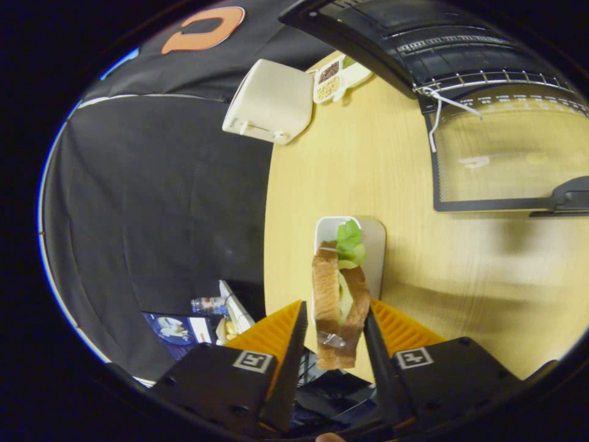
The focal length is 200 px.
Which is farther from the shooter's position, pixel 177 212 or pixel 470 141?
pixel 177 212

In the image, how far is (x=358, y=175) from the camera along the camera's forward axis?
0.813 ft

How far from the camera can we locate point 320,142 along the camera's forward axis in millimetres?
320

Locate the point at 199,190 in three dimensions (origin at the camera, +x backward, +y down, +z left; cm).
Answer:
(-86.5, -16.4, 45.5)

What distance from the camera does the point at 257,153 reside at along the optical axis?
973mm

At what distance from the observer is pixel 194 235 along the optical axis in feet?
2.913

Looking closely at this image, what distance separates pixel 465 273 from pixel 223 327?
111.1 centimetres

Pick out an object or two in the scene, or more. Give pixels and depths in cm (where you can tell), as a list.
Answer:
- dark handle (583,195)
- wooden table (365,159): 23.8 cm

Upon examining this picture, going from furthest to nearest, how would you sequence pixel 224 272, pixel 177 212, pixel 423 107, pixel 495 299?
pixel 224 272 → pixel 177 212 → pixel 423 107 → pixel 495 299

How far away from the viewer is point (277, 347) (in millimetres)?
82

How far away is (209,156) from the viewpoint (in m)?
0.852

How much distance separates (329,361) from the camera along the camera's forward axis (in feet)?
0.346

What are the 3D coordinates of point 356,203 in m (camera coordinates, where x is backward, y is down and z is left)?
(-0.250, -0.027, -0.080)

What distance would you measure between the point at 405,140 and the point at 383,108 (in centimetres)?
7.2

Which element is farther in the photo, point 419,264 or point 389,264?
point 389,264

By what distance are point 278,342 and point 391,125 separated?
269 mm

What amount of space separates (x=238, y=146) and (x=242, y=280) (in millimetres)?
794

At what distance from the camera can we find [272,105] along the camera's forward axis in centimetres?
28.4
